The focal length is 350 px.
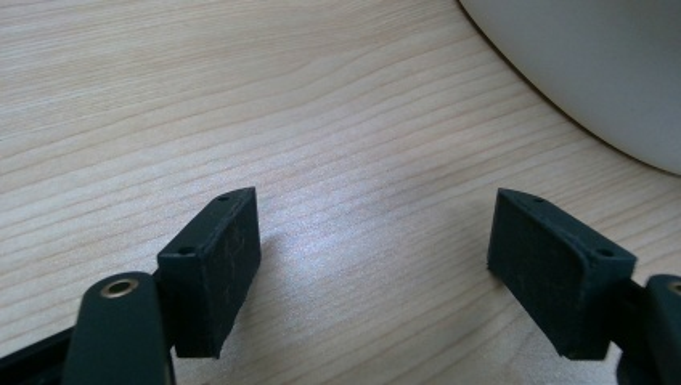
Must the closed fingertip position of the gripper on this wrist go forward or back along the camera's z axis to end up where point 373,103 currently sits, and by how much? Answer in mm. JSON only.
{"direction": "forward", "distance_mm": 22}

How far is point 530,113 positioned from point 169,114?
0.454ft

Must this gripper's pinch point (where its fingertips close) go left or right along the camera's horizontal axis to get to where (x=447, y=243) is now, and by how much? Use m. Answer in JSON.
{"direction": "right", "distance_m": 0.023}

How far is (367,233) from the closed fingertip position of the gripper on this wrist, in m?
0.007

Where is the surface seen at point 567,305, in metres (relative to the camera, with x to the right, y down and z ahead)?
(0.044, 0.022, 0.067)

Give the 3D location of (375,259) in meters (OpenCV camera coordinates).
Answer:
(0.010, 0.020, 0.105)

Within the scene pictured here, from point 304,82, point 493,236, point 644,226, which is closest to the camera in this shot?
point 493,236

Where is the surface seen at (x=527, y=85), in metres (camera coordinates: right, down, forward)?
(0.076, -0.044, 0.141)

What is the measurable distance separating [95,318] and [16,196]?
92 mm

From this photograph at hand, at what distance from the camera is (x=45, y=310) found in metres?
0.10

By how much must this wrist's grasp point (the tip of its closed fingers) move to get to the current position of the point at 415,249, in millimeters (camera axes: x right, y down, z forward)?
(13, 10, -7)

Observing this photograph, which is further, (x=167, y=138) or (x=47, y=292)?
(x=167, y=138)

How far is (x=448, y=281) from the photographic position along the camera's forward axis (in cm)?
10.2

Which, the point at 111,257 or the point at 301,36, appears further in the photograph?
the point at 301,36

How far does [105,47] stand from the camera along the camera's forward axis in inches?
5.94

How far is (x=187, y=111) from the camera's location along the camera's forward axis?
0.13 m

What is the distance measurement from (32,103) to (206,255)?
0.13 meters

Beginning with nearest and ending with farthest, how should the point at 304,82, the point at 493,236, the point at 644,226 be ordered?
the point at 493,236
the point at 644,226
the point at 304,82

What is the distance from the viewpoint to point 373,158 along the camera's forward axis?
0.12 m

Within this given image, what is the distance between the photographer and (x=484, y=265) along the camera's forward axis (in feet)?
0.34

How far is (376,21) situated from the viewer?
16.0 centimetres

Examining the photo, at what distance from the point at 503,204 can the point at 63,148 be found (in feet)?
0.48

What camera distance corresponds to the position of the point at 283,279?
0.10 meters

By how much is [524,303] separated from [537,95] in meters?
0.10

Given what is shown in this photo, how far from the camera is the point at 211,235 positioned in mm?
69

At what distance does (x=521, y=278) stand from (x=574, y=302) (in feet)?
0.05

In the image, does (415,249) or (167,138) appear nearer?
(415,249)
